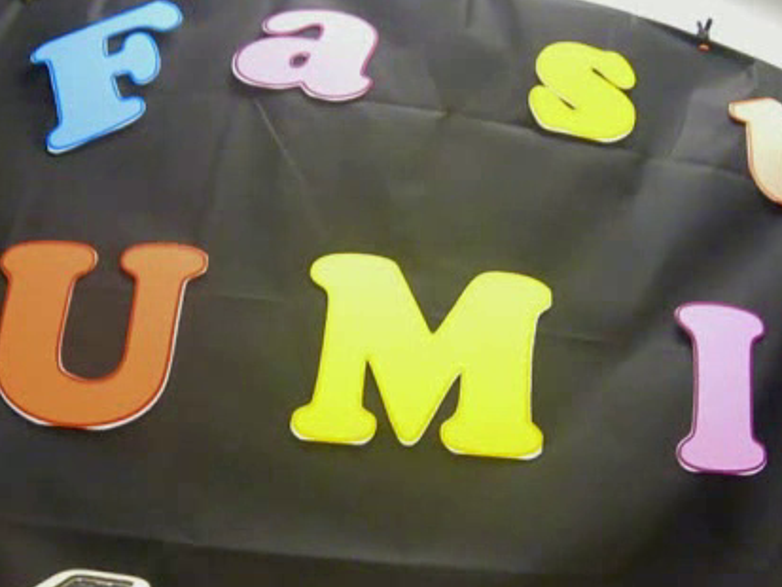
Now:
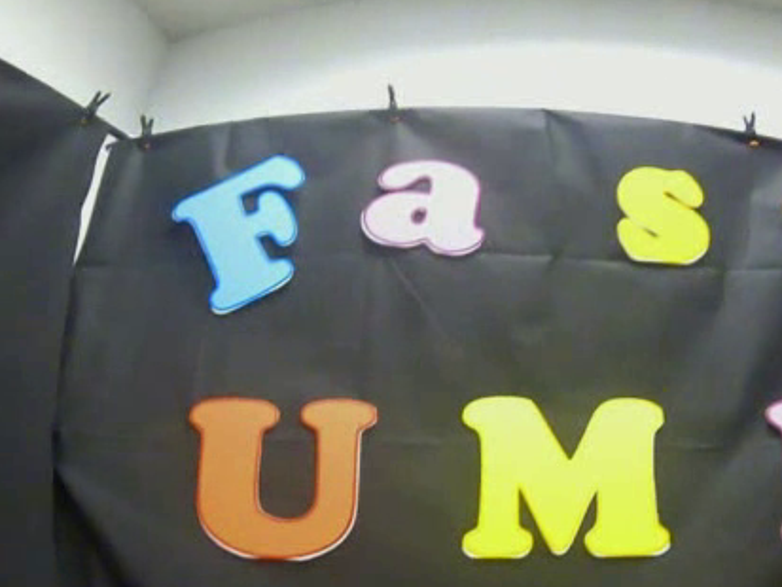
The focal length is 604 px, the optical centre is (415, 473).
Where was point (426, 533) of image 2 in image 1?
[251, 405]
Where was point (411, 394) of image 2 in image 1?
[253, 244]
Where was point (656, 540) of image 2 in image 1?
[525, 441]
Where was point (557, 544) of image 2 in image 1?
[406, 432]
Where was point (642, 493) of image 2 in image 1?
[515, 383]
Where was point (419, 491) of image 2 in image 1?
[247, 354]
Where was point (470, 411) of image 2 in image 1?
[320, 267]
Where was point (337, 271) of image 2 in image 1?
[194, 111]
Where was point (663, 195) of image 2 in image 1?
[590, 72]
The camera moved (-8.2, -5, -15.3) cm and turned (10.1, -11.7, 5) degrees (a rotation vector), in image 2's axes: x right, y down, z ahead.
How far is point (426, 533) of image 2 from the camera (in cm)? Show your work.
In image 1: (251, 405)
Lens distortion: too large to triangulate
Depth ≈ 95.5 cm
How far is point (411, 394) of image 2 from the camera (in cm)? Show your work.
In image 1: (253, 244)
Lens distortion: too large to triangulate
Depth ≈ 99.0 cm
